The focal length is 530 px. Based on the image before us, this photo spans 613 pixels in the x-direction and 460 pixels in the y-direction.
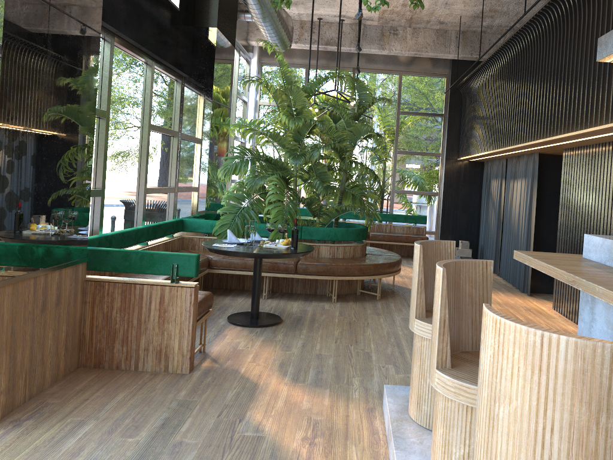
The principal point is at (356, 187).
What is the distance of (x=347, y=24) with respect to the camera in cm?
1010

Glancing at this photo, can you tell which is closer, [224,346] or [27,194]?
[27,194]

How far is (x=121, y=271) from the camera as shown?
379 centimetres

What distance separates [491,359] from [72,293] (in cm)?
321

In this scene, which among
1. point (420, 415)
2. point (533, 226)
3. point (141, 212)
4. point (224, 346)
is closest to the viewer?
point (420, 415)

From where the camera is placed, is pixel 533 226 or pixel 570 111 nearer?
pixel 570 111

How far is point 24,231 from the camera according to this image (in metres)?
3.04

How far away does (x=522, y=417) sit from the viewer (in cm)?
127

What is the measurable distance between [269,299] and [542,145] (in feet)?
12.2

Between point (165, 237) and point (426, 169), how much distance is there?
19.9ft

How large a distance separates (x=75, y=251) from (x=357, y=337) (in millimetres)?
2519

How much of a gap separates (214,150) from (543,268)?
505 centimetres

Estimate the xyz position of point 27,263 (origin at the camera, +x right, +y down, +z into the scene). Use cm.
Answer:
(-192, 44, 309)

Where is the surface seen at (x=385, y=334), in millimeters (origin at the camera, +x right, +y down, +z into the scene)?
(277, 1409, 5095)

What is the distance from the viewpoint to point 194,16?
6.72 meters

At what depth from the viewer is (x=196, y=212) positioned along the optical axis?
6751 mm

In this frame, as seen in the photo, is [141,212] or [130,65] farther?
[141,212]

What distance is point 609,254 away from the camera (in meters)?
3.07

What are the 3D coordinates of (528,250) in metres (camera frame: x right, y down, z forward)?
(2.48, 0.90, 7.67)

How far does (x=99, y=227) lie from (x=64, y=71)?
1.83 metres

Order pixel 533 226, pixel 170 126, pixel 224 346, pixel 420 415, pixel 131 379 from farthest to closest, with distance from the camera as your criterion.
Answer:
pixel 533 226 → pixel 170 126 → pixel 224 346 → pixel 131 379 → pixel 420 415

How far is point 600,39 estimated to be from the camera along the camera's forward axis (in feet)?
11.1

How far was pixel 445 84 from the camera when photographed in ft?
36.1
